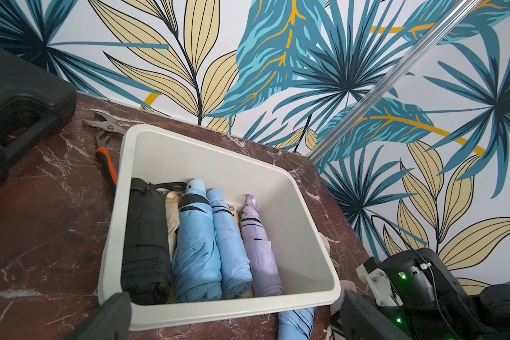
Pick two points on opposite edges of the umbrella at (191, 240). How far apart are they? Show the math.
Actual size ≈ 5.1 cm
Edge pixels: (177, 241), (215, 239)
Size in the image = √((215 − 177)² + (241 − 239)²) = 38 px
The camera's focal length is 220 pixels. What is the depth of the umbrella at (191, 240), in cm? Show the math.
Distance from the camera = focal length × actual size ÷ size in the image = 220 × 5.1 ÷ 38 = 29.5 cm
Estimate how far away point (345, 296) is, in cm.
9.2
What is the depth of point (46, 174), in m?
0.32
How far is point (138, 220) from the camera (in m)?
0.25
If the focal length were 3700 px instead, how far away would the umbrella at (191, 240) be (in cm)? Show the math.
Distance from the camera = focal length × actual size ÷ size in the image = 3700 × 5.1 ÷ 38 = 496.6 cm
